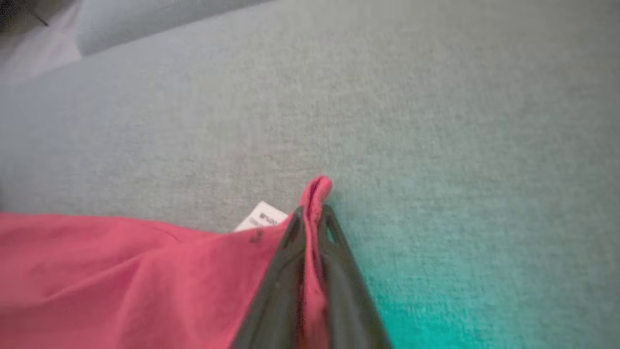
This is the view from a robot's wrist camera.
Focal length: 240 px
Is pixel <258, 184> nearer than 8 centimetres to the camera or not? Reply YES or NO.
Answer:
NO
please estimate depth for the small white tag seen at <261, 216>
Measure in cm. No need to be exact.
Answer:
11 centimetres
The garment seen at <120, 272> or pixel <149, 14>, which one's closer?
Answer:
the garment seen at <120, 272>
please estimate depth for pixel <185, 277>
Measure in cm. No need to be exact.
Answer:
10 centimetres
